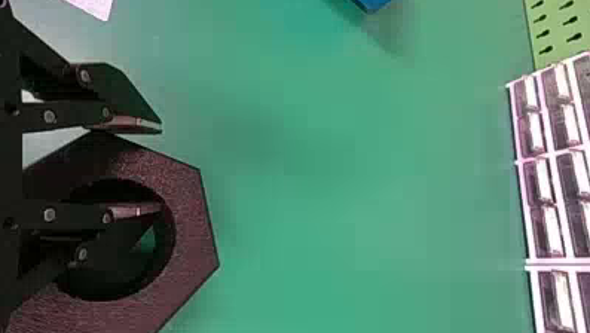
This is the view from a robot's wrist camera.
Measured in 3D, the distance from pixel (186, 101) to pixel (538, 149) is fifty-four centimetres.
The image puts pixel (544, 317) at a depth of forty-two centimetres.
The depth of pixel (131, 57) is twenty centimetres.
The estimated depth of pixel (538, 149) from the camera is fifty centimetres.
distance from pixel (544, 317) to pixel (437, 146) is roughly twenty-seven centimetres
